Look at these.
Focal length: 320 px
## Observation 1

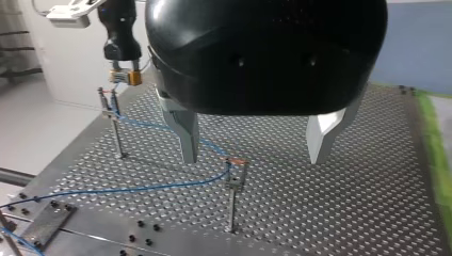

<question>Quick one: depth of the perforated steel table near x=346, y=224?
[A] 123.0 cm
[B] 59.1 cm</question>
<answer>[B] 59.1 cm</answer>
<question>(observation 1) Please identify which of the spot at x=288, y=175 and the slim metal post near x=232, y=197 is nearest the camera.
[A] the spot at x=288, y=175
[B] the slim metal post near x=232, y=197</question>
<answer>[B] the slim metal post near x=232, y=197</answer>
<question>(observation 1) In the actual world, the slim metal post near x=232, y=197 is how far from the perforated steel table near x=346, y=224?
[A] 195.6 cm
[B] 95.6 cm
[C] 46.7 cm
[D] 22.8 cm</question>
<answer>[D] 22.8 cm</answer>
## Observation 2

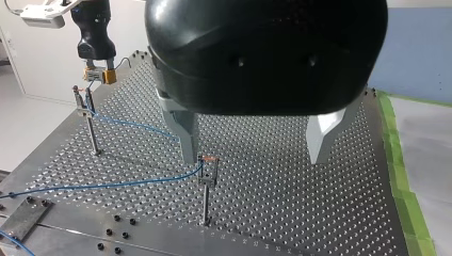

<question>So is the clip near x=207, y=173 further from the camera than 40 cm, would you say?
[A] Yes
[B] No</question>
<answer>[A] Yes</answer>
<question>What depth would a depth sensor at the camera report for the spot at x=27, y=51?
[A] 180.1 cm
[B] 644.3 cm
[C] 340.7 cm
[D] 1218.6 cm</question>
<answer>[A] 180.1 cm</answer>
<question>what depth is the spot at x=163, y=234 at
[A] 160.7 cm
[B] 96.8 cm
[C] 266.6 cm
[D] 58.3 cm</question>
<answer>[D] 58.3 cm</answer>
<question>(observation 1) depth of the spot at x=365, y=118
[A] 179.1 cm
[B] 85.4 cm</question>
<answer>[B] 85.4 cm</answer>
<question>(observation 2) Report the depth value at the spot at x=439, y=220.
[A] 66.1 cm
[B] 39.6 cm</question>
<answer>[A] 66.1 cm</answer>
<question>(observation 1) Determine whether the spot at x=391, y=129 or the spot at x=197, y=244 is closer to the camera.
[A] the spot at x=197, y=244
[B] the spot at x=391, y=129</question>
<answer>[A] the spot at x=197, y=244</answer>
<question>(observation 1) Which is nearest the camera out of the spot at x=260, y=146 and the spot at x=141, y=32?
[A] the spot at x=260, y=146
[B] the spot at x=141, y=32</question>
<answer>[A] the spot at x=260, y=146</answer>
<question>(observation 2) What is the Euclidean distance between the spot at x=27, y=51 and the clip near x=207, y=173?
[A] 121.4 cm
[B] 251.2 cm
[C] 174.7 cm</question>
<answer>[C] 174.7 cm</answer>
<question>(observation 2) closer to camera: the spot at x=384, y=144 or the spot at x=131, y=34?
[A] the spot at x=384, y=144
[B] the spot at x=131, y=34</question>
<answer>[A] the spot at x=384, y=144</answer>
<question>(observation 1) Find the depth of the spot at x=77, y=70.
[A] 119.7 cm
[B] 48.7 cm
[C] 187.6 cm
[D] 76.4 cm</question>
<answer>[C] 187.6 cm</answer>
